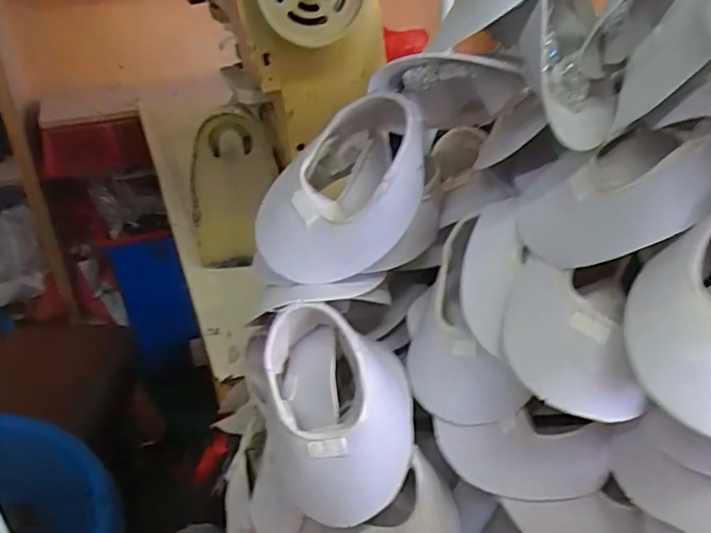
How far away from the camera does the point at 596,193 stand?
352 mm

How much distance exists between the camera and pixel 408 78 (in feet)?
1.300

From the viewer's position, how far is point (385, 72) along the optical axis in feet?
1.298

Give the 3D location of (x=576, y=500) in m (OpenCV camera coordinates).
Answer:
(0.140, 0.149, 0.365)

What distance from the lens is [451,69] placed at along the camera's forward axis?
14.78 inches

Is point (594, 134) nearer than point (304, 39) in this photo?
Yes

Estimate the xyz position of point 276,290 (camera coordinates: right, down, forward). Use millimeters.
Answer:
(-62, 19, 454)

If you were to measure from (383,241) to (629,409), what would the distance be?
0.627 ft

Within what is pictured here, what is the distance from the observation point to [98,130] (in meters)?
1.629

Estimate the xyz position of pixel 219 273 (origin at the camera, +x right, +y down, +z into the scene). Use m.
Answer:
(-0.185, 0.009, 0.791)

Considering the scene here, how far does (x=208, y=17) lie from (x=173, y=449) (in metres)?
1.089

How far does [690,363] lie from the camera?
28.4 centimetres

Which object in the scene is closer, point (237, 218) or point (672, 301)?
point (672, 301)

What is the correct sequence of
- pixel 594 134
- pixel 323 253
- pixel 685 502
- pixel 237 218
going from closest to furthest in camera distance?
pixel 685 502
pixel 594 134
pixel 323 253
pixel 237 218

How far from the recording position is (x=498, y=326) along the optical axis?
380 millimetres

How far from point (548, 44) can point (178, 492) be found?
119.7cm

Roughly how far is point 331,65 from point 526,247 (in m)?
0.335

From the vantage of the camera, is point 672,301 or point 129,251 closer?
point 672,301

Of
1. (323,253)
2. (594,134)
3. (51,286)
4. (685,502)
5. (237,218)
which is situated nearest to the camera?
(685,502)

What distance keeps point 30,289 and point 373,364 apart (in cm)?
171.5

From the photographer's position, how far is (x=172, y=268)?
154.7 centimetres

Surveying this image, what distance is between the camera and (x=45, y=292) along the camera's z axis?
1.807 meters

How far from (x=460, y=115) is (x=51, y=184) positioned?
5.252 feet
